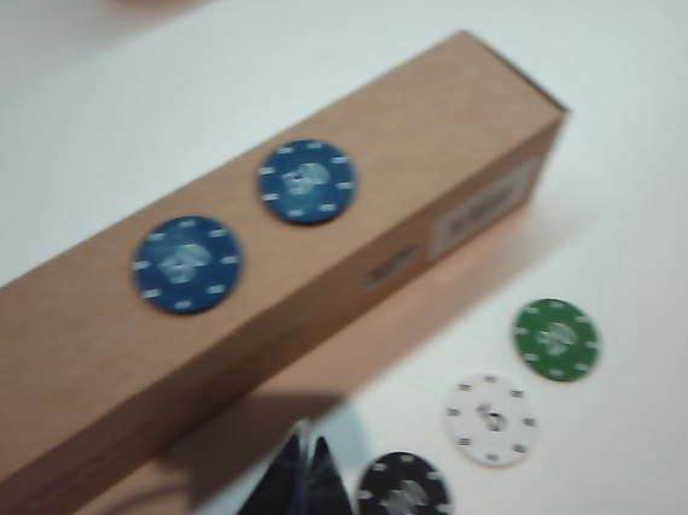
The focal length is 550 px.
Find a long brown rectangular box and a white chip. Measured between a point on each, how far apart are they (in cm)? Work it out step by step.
Long brown rectangular box: pixel (433, 107), depth: about 23.3 cm
White chip: pixel (489, 417), depth: about 23.9 cm
Offset across the image: about 13.6 cm
Depth offset = 23.9 - 23.3 = 0.6 cm
Distance = sqrt(offset across the image^2 + depth offset^2) = sqrt(13.6^2 + 0.6^2) = 13.6 cm
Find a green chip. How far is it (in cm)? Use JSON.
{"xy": [555, 337], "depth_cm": 25.5}
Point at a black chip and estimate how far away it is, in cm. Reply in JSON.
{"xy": [406, 489], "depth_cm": 22.7}
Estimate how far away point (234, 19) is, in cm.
35.0
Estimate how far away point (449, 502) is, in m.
0.225
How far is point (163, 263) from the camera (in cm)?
19.8
